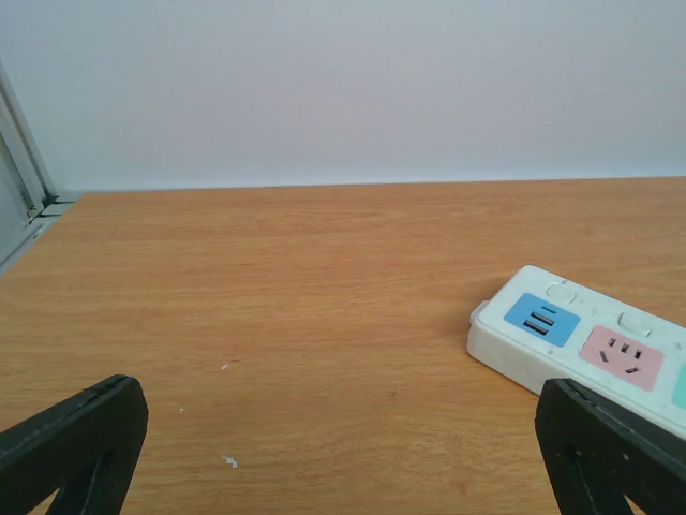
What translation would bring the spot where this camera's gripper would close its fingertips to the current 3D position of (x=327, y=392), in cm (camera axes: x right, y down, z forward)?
(-0.7, 4.4, 14.1)

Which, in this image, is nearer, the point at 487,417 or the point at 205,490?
the point at 205,490

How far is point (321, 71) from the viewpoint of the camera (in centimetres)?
41.3

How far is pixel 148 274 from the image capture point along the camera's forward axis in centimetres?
32.9

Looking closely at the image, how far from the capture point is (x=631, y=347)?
0.224 meters

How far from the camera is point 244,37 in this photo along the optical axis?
39.1cm

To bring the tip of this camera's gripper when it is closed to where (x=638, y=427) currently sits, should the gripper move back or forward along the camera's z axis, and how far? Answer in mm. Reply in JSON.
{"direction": "back", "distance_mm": 27}

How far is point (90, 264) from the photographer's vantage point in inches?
13.35

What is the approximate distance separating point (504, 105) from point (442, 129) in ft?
0.224

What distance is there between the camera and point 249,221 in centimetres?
39.8

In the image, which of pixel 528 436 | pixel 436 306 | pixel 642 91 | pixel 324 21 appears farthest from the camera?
pixel 642 91

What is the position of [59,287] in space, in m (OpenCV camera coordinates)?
(-0.212, 0.025, 0.315)

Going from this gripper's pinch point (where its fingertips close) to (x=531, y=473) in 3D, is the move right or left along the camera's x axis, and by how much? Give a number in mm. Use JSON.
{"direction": "right", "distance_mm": 90}

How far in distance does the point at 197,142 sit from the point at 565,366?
0.399m

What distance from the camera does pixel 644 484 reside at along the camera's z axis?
2.47 inches

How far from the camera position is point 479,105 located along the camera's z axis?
1.450 feet

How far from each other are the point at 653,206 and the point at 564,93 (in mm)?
147

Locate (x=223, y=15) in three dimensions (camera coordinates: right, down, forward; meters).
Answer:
(-0.106, -0.218, 0.380)

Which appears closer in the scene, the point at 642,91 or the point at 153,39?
the point at 153,39

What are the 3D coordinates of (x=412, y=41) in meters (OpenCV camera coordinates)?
(0.070, -0.205, 0.401)

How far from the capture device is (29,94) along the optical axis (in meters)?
0.411

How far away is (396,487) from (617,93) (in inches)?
18.21

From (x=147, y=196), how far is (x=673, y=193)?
563 millimetres

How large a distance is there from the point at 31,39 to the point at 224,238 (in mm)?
259

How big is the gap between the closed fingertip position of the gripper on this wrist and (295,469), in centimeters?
12.7

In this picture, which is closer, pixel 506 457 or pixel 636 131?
pixel 506 457

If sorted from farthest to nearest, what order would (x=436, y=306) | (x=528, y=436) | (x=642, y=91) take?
(x=642, y=91) → (x=436, y=306) → (x=528, y=436)
